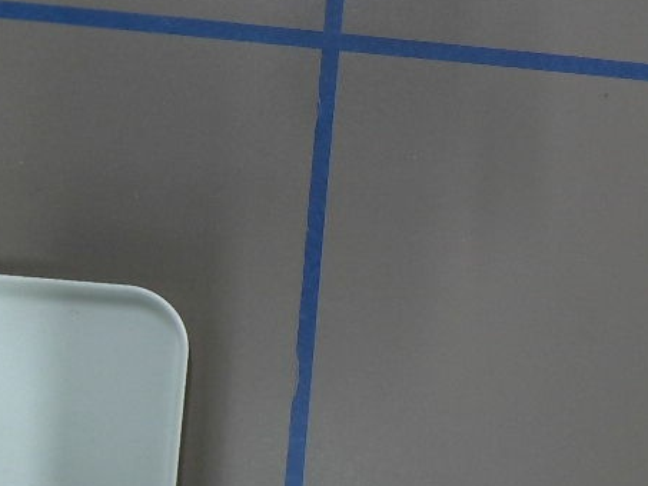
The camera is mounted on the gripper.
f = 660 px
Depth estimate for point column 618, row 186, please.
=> 38.1 centimetres.
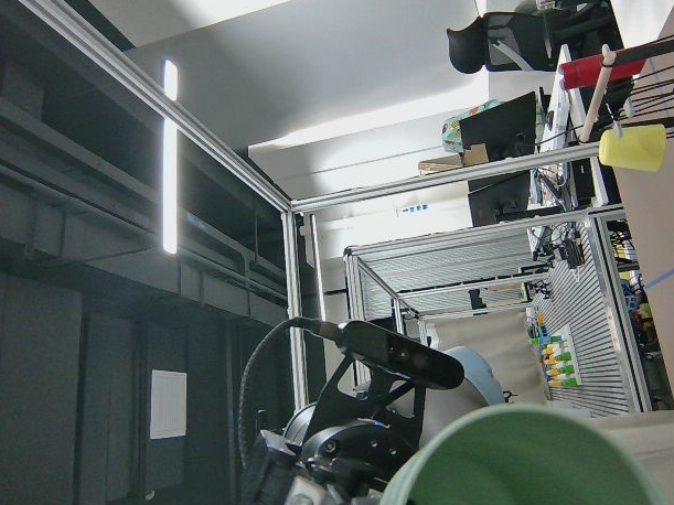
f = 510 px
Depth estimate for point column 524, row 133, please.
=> 218.5 centimetres.
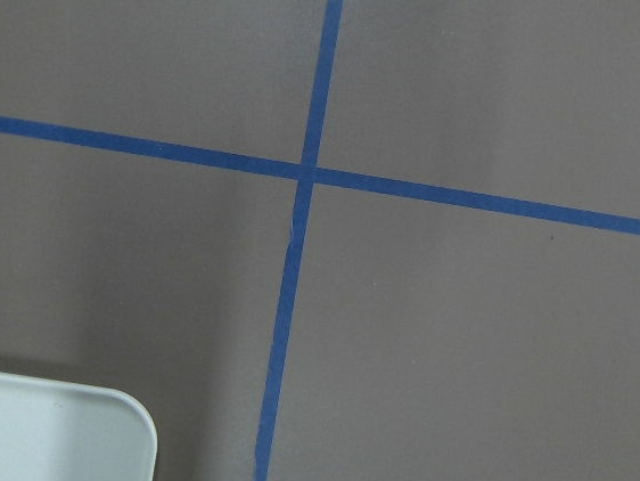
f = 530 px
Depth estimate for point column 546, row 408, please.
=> 34.2 centimetres.
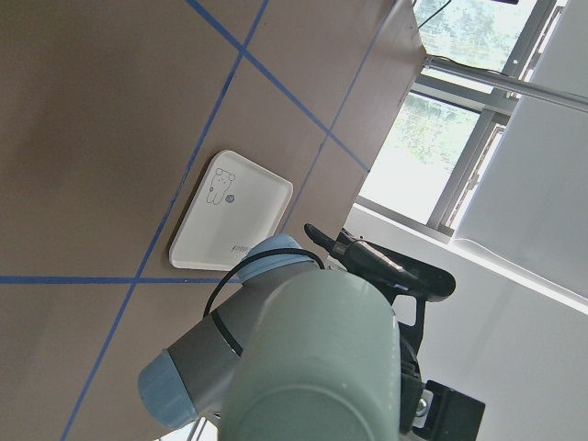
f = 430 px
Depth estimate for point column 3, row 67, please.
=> 40.1 centimetres.
